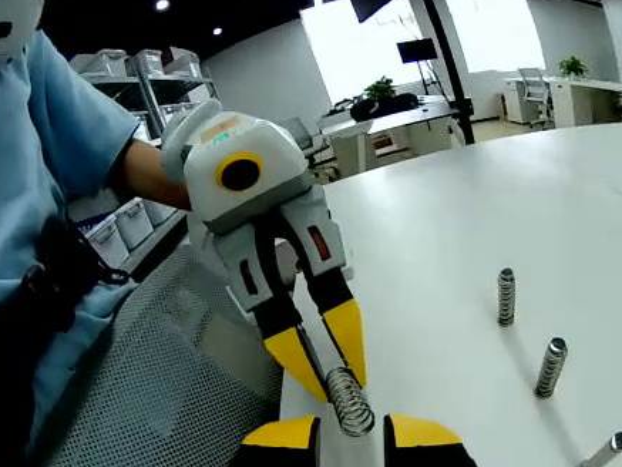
In this image, the depth of point x=269, y=64 is roughly 404.6 cm.
Of point x=402, y=197 and point x=177, y=57, the one farther from the camera is point x=177, y=57.
Point x=229, y=416 appears at a camera distance of 23.8 cm.
In the real scene, point x=229, y=416 and point x=177, y=57 are separated by 393.4 cm, point to point.
Of point x=143, y=318 and point x=591, y=424, the camera is closer to point x=591, y=424.
The straight-line distance between point x=591, y=424 and point x=143, y=318 is 38.5 cm.
The z-distance from the camera to point x=323, y=459 is 18.2 cm.
The 3D distance between point x=402, y=197 and point x=269, y=64 comes to 438.1 cm.
